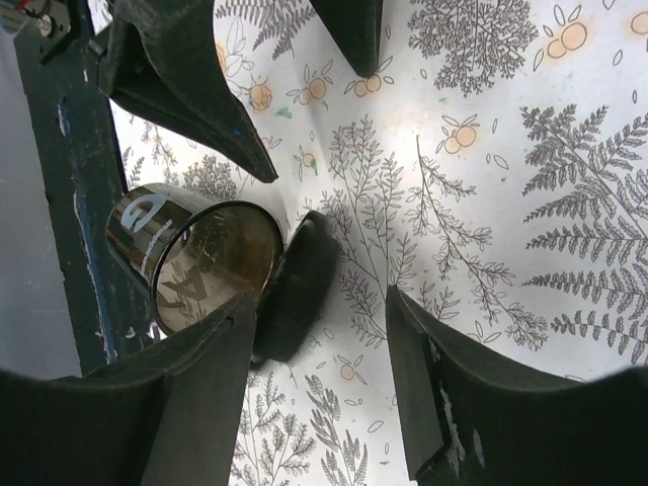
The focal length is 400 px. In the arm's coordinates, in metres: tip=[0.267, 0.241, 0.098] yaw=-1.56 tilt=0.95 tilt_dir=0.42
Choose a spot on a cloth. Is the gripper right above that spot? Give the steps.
Cloth: pixel (476, 172)
Where the gripper would land: (396, 277)
Error right in the picture: about 0.043 m
Error up in the picture: about 0.055 m
Picture right, in the arm's axes = (cos(yaw), sin(yaw)) = (cos(-1.56), sin(-1.56)) = (0.011, -1.000)
Picture up, in the arm's axes = (-sin(yaw), cos(yaw)) = (1.000, 0.011)
Move = error right * picture right + error up * picture up = 0.043 * (0.011, -1.000) + 0.055 * (1.000, 0.011) = (0.055, -0.042) m
Target = tip + move = (0.267, 0.241) + (0.055, -0.042) = (0.322, 0.199) m
Distance to move = sqrt(0.055^2 + (-0.042)^2) = 0.069 m
Lined up (within 0.02 m)? 0.069 >= 0.02, so no
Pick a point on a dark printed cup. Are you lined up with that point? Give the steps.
Dark printed cup: pixel (224, 247)
Where the gripper would land: (396, 277)
Error right in the picture: about -0.108 m
Error up in the picture: about 0.015 m
Picture right, in the arm's axes = (cos(yaw), sin(yaw)) = (cos(-1.56), sin(-1.56)) = (0.011, -1.000)
Picture up, in the arm's axes = (-sin(yaw), cos(yaw)) = (1.000, 0.011)
Move = error right * picture right + error up * picture up = -0.108 * (0.011, -1.000) + 0.015 * (1.000, 0.011) = (0.014, 0.108) m
Target = tip + move = (0.267, 0.241) + (0.014, 0.108) = (0.281, 0.349) m
Distance to move = sqrt(0.014^2 + 0.108^2) = 0.109 m
Lined up (within 0.02 m)? 0.109 >= 0.02, so no
